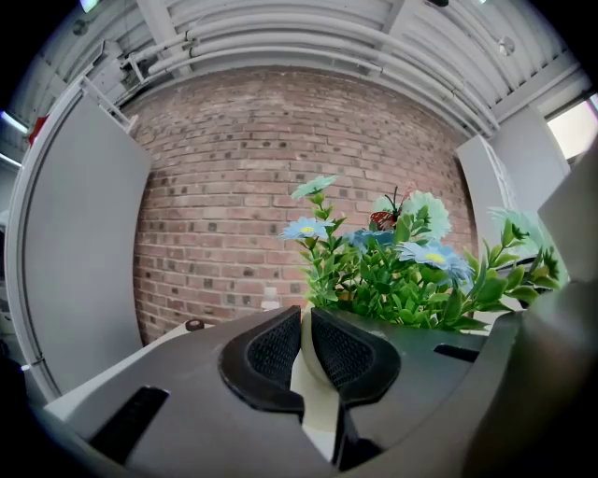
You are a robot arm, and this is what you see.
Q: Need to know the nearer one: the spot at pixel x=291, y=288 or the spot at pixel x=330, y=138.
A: The spot at pixel x=291, y=288.
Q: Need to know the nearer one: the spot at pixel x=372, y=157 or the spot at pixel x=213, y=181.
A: The spot at pixel x=213, y=181.
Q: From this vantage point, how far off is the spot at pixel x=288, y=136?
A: 60.6 cm.
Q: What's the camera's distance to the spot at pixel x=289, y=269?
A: 54.5 cm.
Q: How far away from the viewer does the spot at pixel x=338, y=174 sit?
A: 61.0 cm.
